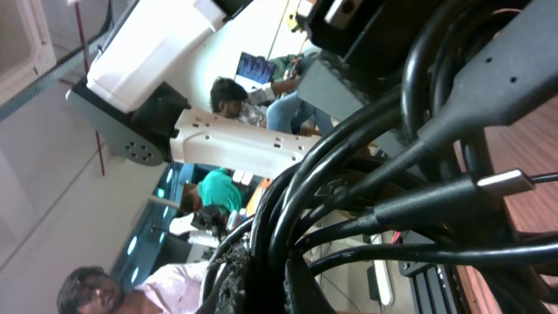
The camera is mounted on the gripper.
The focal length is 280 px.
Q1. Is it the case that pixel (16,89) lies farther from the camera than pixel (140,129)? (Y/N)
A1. Y.

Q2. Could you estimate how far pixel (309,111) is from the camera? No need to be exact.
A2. 2083 millimetres.

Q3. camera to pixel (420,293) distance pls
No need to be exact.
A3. 345 millimetres.

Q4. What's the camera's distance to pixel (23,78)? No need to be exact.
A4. 2188 millimetres.

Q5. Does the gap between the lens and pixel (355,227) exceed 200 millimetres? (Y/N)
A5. N.

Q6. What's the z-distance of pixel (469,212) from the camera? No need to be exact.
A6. 70 millimetres.

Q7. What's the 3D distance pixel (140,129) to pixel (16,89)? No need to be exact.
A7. 2637 millimetres.

